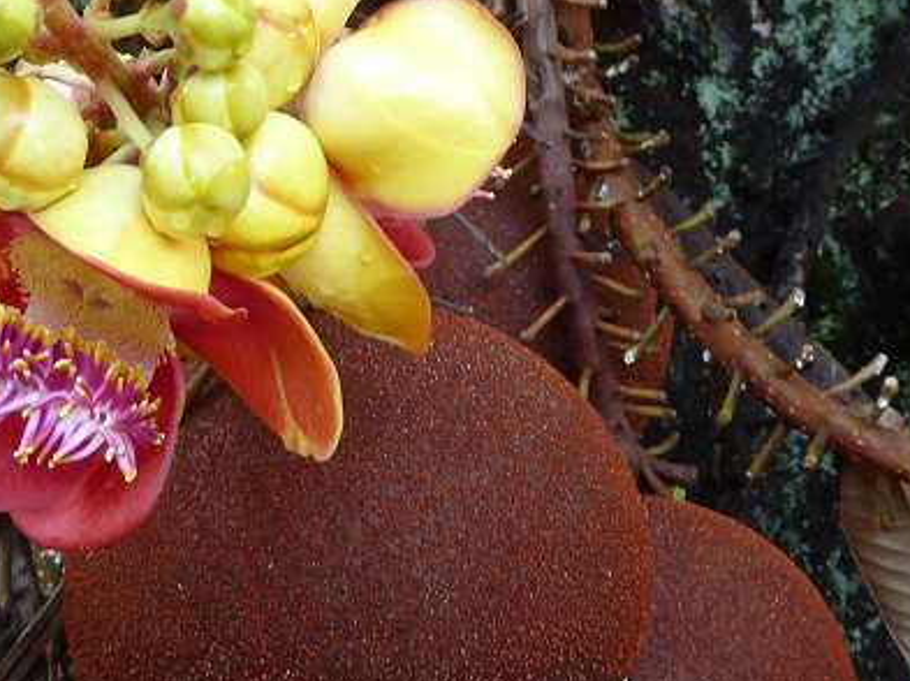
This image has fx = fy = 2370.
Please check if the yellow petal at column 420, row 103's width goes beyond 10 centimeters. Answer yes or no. No
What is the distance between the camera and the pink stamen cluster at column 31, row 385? It's roughly 49.5 centimeters from the lens.
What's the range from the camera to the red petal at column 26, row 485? It's roughly 50.1 centimeters from the lens.
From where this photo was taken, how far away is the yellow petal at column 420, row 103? The depth is 49.5 centimeters.
